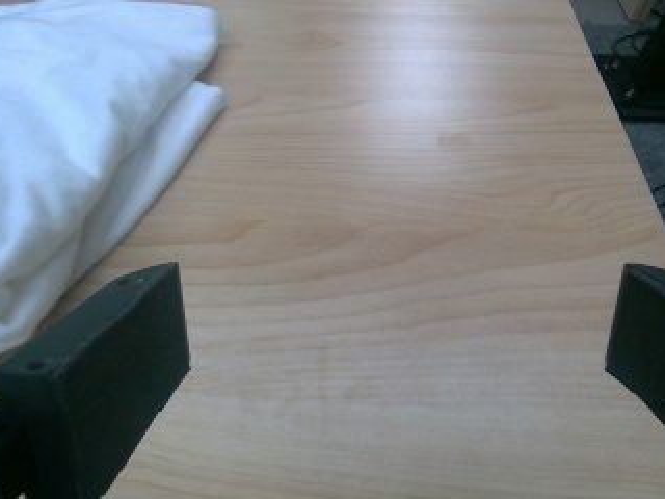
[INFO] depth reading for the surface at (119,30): 27.1 cm.
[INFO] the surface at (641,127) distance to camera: 126.6 cm.
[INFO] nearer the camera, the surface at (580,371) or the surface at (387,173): The surface at (580,371).
